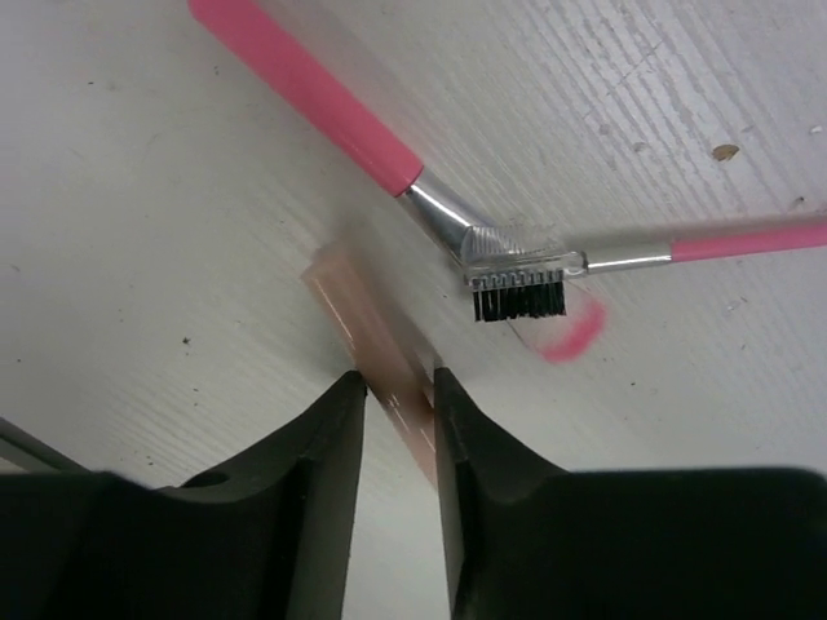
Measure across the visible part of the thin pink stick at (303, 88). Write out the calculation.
True size ≈ 1.0 cm
Edges: (290, 103), (322, 67)
Size in pixels = sqrt((322 - 290)^2 + (103 - 67)^2) = 48 px
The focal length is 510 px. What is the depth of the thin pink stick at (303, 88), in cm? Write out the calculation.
Depth = focal length * true size / size in pixels = 510 * 1.0 / 48 = 10.6 cm
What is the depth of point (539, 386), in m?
0.149
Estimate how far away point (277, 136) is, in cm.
11.8
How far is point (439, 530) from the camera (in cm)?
18.0
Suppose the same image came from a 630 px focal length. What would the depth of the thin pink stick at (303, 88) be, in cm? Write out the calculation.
Depth = focal length * true size / size in pixels = 630 * 1.0 / 48 = 13.1 cm
